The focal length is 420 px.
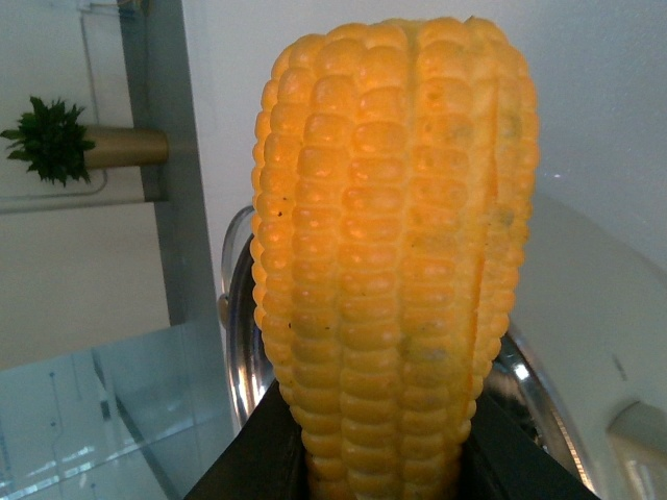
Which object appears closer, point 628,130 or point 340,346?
point 340,346

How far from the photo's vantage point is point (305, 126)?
0.209 feet

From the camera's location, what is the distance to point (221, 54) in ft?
1.723

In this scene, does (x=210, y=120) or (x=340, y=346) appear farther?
(x=210, y=120)

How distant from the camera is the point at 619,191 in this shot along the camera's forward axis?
21.0 centimetres

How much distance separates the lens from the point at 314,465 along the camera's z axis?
6.7cm

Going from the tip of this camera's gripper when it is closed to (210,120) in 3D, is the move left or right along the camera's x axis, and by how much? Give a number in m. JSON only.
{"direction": "left", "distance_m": 0.179}

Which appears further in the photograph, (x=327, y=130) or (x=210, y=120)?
(x=210, y=120)

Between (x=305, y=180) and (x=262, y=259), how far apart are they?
15 millimetres

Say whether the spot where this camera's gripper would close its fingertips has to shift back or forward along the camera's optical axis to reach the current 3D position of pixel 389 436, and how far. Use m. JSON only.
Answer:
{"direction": "back", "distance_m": 0.036}

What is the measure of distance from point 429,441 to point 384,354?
0.053ft

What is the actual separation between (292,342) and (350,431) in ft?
0.054

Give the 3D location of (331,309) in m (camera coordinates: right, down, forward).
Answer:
(0.000, 0.008, 0.063)

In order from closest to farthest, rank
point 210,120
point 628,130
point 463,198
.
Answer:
point 463,198, point 628,130, point 210,120

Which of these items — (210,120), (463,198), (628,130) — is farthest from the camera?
(210,120)

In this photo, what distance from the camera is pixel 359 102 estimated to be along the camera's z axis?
0.202ft

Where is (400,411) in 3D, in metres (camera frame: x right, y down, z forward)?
(0.010, 0.024, 0.063)

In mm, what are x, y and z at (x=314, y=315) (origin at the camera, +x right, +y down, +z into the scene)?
(-3, 9, 63)

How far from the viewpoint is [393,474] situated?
6.5 centimetres

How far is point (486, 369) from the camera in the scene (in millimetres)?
69

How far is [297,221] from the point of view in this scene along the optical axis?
64 mm

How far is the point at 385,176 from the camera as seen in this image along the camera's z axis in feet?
0.197

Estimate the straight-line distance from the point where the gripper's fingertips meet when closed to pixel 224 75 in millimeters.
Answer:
513

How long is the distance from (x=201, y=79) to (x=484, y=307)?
60.9 cm

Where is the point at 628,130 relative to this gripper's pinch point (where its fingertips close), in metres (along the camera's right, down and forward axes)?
(0.139, -0.084, 0.104)

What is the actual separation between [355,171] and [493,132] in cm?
2.1
